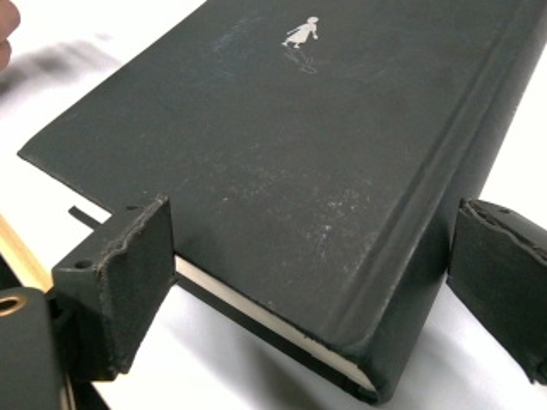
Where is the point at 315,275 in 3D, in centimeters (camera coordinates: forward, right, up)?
(9.0, 1.0, -1.7)

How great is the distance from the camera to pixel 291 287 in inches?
3.52

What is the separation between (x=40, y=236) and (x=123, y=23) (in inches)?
7.26

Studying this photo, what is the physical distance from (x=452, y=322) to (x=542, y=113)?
11.5cm

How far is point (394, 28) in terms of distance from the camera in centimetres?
17.1

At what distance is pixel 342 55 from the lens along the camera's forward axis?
0.166m

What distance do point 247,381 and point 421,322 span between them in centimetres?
6.5

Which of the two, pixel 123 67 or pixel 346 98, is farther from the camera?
pixel 123 67

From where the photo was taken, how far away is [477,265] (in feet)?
0.281

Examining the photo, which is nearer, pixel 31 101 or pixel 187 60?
pixel 187 60

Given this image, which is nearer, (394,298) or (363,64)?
(394,298)

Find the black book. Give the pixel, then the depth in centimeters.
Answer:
(288,146), 12.9 centimeters

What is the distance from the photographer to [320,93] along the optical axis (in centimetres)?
15.1

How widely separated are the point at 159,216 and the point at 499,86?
128 millimetres

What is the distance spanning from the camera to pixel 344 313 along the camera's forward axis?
8.3 cm

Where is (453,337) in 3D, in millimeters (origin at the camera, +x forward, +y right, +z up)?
(127, 63, -46)

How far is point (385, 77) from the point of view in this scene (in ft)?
0.490

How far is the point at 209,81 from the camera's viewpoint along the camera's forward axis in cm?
17.1
